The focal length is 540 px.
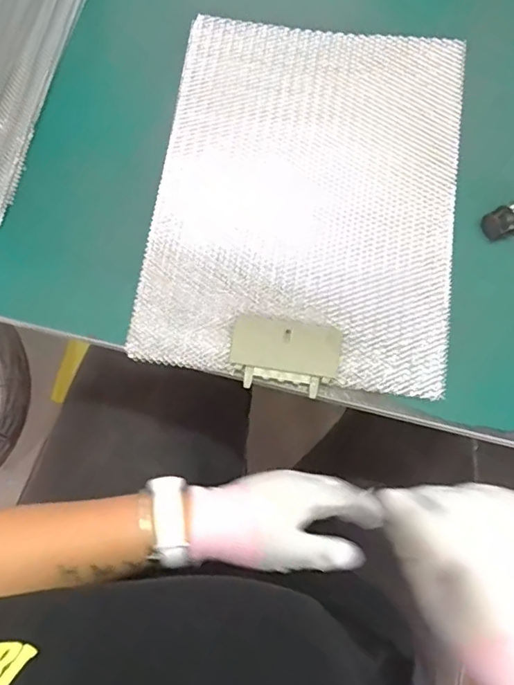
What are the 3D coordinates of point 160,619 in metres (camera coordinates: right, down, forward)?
(-0.051, 0.147, 0.289)

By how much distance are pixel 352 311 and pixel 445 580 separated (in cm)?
20.7

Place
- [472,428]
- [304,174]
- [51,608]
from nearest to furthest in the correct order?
[51,608] → [472,428] → [304,174]

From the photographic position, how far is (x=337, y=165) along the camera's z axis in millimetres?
476

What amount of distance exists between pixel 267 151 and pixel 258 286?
126 mm

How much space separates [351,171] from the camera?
0.474 m

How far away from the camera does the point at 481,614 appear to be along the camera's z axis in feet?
1.012

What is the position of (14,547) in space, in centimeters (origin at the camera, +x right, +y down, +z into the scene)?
(-16.9, 14.3, 37.9)

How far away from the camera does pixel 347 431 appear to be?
724 millimetres

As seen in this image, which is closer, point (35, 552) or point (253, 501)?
point (35, 552)

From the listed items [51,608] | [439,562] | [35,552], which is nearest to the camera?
[51,608]

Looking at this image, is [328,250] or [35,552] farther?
[328,250]

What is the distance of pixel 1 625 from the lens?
0.867 feet

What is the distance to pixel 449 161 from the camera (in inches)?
18.43

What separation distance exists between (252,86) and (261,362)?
0.842ft

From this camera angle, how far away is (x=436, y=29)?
515 millimetres

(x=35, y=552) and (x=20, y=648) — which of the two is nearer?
(x=20, y=648)

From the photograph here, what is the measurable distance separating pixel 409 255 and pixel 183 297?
0.189 meters

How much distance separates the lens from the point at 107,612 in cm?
29.0

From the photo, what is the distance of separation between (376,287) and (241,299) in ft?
0.364

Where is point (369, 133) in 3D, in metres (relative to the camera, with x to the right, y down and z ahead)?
(0.099, -0.185, 0.481)

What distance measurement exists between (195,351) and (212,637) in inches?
8.40

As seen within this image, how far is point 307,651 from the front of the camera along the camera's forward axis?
0.305 meters
